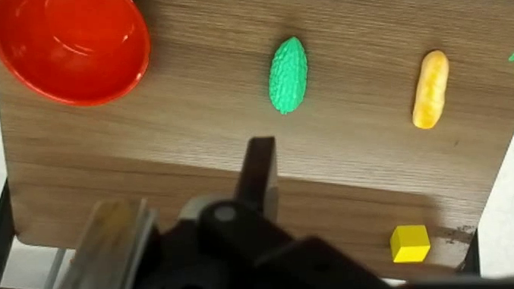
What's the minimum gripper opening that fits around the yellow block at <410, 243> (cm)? 5.8 cm.
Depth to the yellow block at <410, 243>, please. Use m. 0.782 m.
